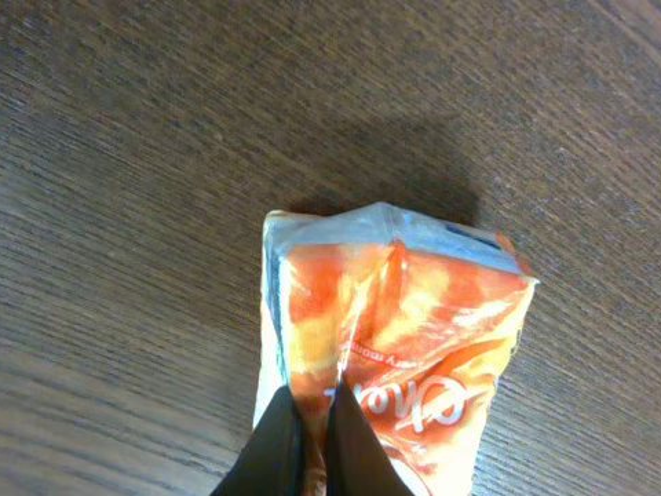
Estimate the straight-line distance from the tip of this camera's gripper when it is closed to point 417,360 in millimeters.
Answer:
26

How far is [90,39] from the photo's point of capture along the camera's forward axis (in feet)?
0.274

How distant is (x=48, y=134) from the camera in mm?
87

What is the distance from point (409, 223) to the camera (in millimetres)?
93

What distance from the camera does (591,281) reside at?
0.115m

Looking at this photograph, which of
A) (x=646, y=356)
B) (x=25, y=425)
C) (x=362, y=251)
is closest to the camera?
(x=362, y=251)

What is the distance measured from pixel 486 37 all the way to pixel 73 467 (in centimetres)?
13.9

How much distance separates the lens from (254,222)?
0.321 feet

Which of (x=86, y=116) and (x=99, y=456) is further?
(x=99, y=456)

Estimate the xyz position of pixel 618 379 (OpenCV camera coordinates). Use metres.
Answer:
(0.079, 0.036, 0.125)

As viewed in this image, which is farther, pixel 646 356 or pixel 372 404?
pixel 646 356

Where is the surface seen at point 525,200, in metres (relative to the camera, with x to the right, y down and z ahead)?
(0.046, -0.011, 0.106)

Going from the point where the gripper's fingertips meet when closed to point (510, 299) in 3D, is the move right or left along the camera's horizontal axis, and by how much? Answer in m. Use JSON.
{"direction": "right", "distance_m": 0.038}

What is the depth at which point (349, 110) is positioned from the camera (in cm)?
9.5

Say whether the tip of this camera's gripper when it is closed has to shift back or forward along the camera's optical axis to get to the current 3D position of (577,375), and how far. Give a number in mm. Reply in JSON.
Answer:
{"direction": "forward", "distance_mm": 27}

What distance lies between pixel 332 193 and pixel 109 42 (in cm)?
5.4

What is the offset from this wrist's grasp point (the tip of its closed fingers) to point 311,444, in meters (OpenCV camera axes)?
(0.001, 0.000, -0.016)

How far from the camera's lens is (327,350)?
0.260 ft

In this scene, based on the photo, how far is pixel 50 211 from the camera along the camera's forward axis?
0.091 meters

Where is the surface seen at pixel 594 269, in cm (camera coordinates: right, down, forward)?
(6.6, 0.5, 11.4)

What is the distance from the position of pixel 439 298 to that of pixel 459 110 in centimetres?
4.3

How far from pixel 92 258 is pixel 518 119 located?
9.9cm

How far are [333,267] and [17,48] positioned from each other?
0.241ft

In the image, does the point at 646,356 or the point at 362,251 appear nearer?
the point at 362,251

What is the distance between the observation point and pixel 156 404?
0.348 feet

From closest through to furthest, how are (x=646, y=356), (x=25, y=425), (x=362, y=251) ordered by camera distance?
1. (x=362, y=251)
2. (x=25, y=425)
3. (x=646, y=356)
